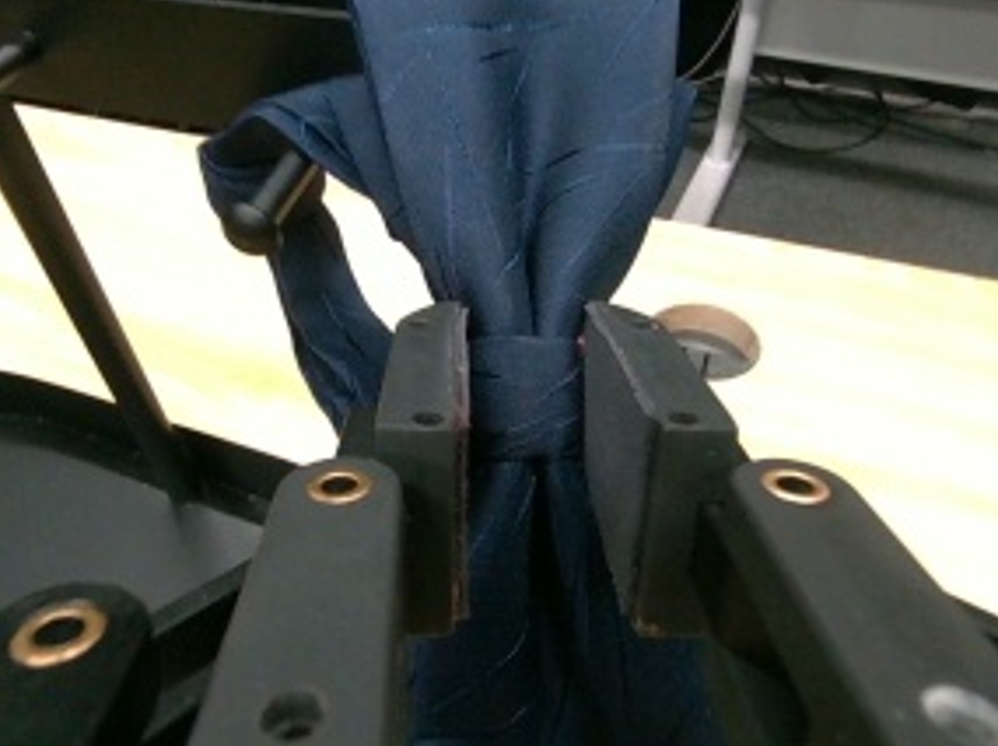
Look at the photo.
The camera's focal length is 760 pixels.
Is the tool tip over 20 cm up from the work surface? no
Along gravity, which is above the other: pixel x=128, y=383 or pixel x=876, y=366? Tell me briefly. Pixel x=128, y=383 is higher.
